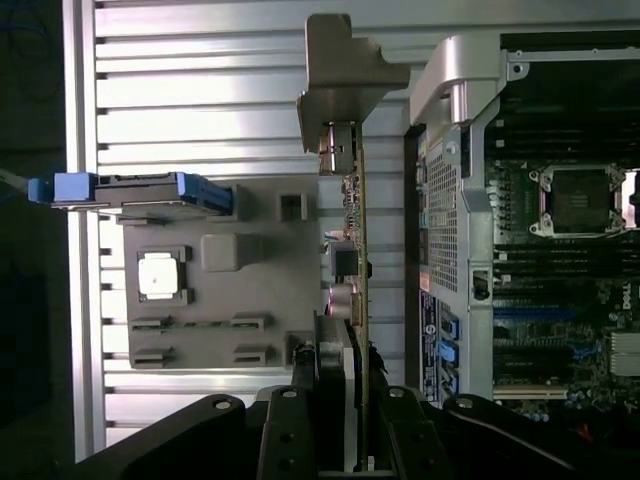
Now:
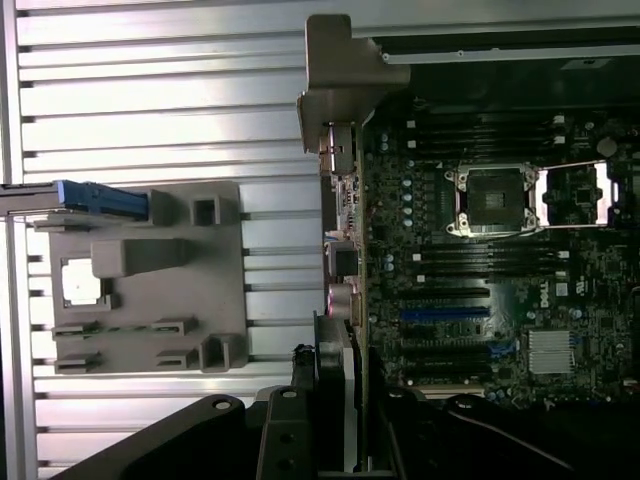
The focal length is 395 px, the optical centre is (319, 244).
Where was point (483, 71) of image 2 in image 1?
[606, 70]
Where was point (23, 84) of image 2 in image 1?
[98, 75]
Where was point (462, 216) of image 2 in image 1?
[546, 216]
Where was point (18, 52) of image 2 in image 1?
[95, 43]
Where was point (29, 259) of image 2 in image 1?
[101, 252]
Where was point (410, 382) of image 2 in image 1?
[493, 382]
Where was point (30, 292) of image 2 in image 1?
[101, 285]
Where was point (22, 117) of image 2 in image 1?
[97, 109]
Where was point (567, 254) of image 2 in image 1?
out of view
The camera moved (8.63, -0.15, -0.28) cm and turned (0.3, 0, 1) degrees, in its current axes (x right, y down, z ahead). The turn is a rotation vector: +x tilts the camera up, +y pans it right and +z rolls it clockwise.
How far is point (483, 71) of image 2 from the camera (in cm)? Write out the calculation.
In image 1: (606, 70)
Lens distortion: small
Corrected for the turn = (606, 70) rotated by (-0.3, 0, -1) degrees = (602, 67)
Parallax in x = 602 - 483 = 119 px
Pixels from centre = 602 - 319 = 283 px
Depth = (focal length * move right - pixels from centre * move ahead) / parallax = (395 * 8.63 - 283 * (-0.28)) / 119 = (3408.85 - (-79.24)) / 119 = 3488.09 / 119 = 29.3 cm
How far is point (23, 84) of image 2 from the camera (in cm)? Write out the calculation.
In image 1: (98, 75)
Lens distortion: small
Corrected for the turn = (98, 75) rotated by (-0.3, 0, -1) degrees = (96, 81)
Parallax in x = 96 - 23 = 73 px
Pixels from centre = 96 - 319 = -223 px
Depth = (focal length * move right - pixels from centre * move ahead) / parallax = (395 * 8.63 - (-223) * (-0.28)) / 73 = (3408.85 - 62.44) / 73 = 3346.41 / 73 = 45.8 cm
